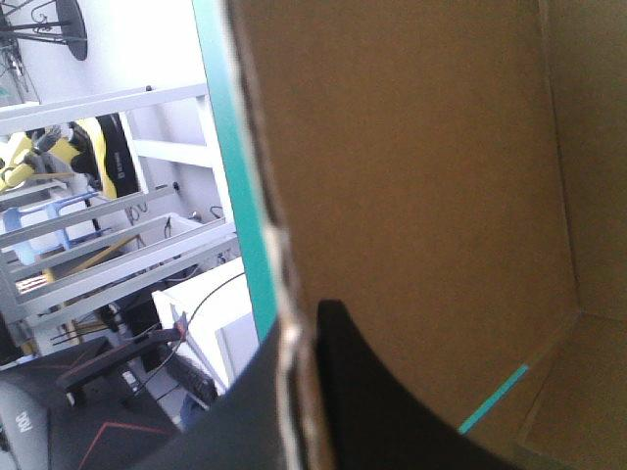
Q1. I need to know if the surface at (159, 348) is closer than 4 m to the camera.
A1. yes

Q2. I need to know if the surface at (357, 440) is closer than 0.2 m to the camera.
A2. yes

Q3. I need to know if the surface at (333, 312) is closer than 0.22 m to the camera.
A3. yes

Q4. I need to know if the surface at (118, 440) is closer than 0.9 m to the camera.
A4. no

Q5. I need to know if the surface at (175, 336) is closer than 1 m to the camera.
A5. no

Q6. I need to know if the surface at (134, 263) is closer than 3 m to the camera.
A6. yes

Q7. The surface at (345, 314) closer than 0.14 m to the lens?
A7. yes

